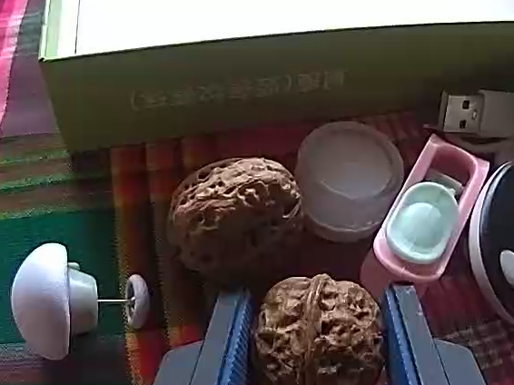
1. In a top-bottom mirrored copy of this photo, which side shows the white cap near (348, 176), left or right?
right
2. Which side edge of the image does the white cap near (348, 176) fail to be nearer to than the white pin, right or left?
left
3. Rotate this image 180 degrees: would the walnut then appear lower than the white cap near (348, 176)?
no
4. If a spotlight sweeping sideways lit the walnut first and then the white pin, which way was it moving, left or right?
left
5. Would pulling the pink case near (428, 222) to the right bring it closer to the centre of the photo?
no
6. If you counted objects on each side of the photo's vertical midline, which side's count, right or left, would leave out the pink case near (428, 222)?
left
